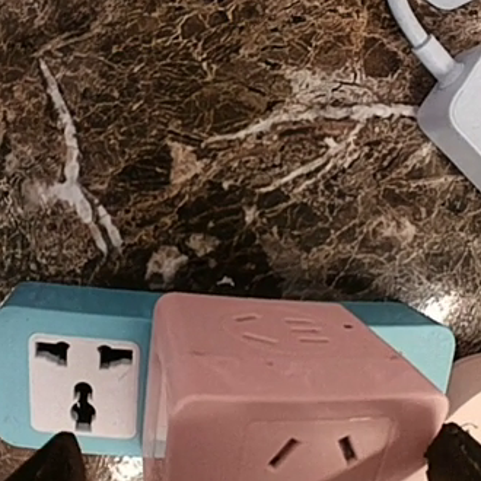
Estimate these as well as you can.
- Turn this picture upside down. Is the teal power strip at pixel <115, 317> then on the left or right of the pink cube-shaped plastic plug at pixel <290, 429>?
- right
- Suppose the image is rotated so its right edge becomes the top edge. Would the pink cube-shaped plastic plug at pixel <290, 429> be below or above the teal power strip at pixel <115, 317>?
- above
- Were the two exactly the same model, which would appear bigger in this gripper's view, the pink cube-shaped plastic plug at pixel <290, 429> or the teal power strip at pixel <115, 317>?
- the pink cube-shaped plastic plug
- With fake shallow focus locked on the nearest part of the scene, which of the teal power strip at pixel <115, 317> or the pink cube-shaped plastic plug at pixel <290, 429> would look crisper?
- the pink cube-shaped plastic plug
